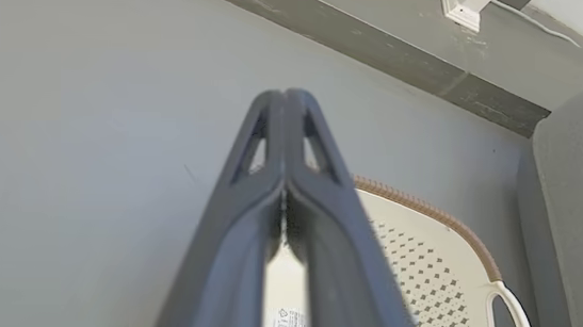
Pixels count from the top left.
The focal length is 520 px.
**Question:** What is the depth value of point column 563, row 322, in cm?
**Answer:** Looks like 63.0 centimeters.

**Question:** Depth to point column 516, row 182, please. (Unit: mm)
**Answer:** Close to 791 millimeters.

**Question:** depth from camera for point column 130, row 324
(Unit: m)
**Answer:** It's 0.501 meters away.

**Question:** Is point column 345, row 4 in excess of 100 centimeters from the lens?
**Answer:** No.

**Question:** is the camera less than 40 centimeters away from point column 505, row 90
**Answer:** No.

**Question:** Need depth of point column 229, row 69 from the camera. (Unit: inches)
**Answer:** About 27.6 inches from the camera.

